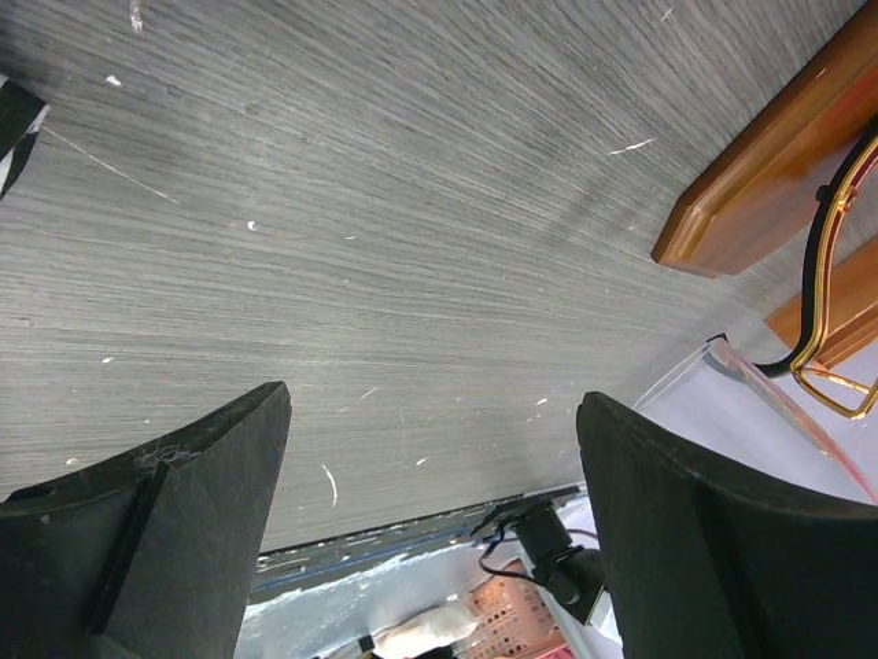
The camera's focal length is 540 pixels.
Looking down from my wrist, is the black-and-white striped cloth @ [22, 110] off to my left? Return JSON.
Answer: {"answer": true}
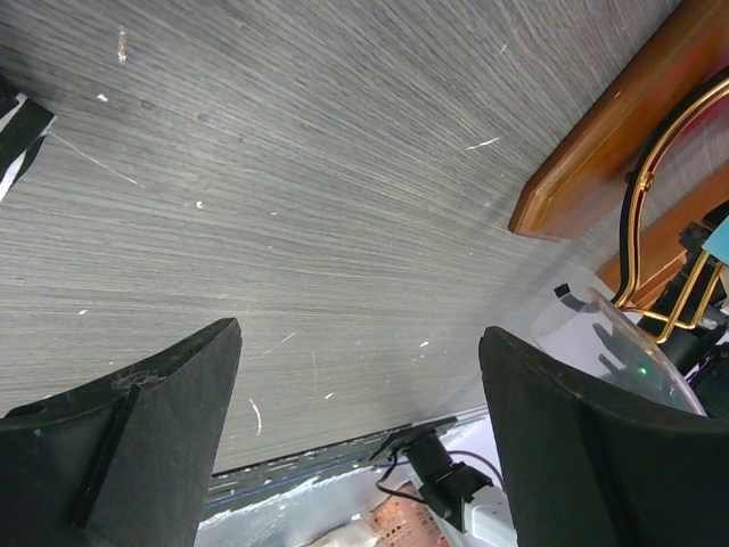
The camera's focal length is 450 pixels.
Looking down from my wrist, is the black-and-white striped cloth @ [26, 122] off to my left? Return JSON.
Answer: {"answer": true}
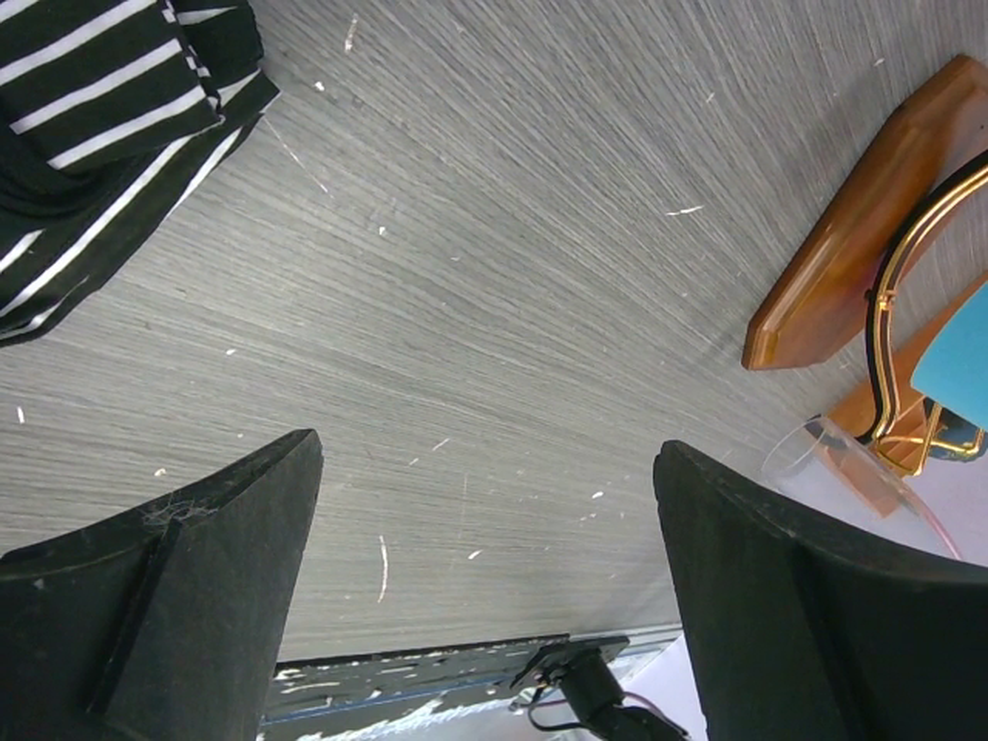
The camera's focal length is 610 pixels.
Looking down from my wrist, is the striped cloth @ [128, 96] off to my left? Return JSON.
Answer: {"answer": true}
